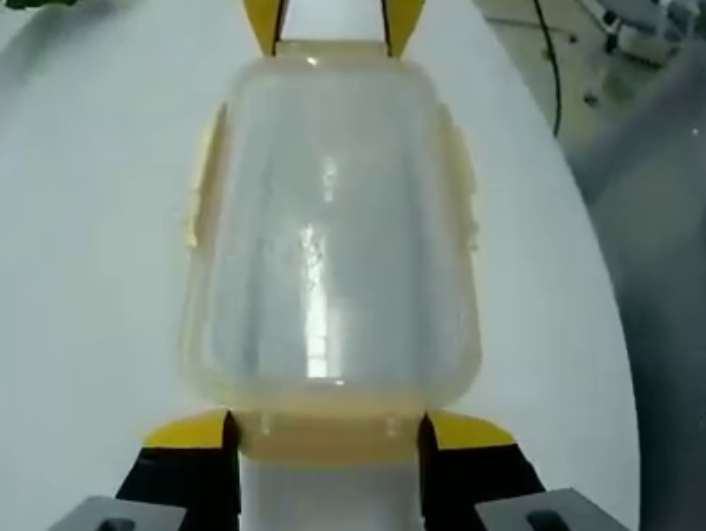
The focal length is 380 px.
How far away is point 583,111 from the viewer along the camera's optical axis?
54.37 inches

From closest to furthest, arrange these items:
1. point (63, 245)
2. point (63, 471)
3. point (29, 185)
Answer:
point (63, 471), point (63, 245), point (29, 185)

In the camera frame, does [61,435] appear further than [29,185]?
No

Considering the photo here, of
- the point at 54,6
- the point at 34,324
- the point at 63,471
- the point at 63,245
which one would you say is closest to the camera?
the point at 63,471

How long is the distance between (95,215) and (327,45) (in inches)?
8.52

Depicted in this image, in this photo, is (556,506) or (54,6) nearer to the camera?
(556,506)

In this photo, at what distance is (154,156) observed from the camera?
268 mm

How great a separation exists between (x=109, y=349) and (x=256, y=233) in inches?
5.09

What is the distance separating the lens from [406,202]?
0.691 feet

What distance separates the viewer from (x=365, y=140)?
215 millimetres

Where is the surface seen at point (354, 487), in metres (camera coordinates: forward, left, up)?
(0.185, -0.003, -0.124)

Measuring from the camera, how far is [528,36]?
158.3 cm

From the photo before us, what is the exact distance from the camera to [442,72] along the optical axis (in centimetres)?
31.8

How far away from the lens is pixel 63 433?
0.591 feet

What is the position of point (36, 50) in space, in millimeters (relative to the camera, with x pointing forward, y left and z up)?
(356, 485, 322)

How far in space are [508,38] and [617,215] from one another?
5.856 ft

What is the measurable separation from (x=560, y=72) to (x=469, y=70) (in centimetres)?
164.8

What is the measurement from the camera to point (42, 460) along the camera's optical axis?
0.169 metres

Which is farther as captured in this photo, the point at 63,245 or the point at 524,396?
the point at 63,245

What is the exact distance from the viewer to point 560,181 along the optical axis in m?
0.273

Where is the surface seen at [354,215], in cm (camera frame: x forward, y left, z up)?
(20.7, -0.1, 2.7)

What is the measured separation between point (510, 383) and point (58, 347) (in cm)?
30.2

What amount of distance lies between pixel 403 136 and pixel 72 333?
259mm
